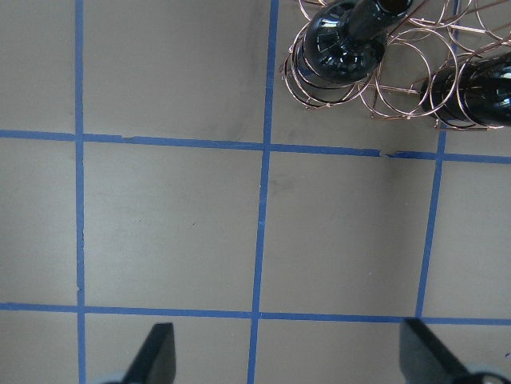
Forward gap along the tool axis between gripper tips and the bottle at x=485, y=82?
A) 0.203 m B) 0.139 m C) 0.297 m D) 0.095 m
A
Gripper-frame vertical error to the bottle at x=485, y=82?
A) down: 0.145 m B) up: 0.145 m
B
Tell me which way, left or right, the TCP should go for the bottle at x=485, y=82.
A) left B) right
B
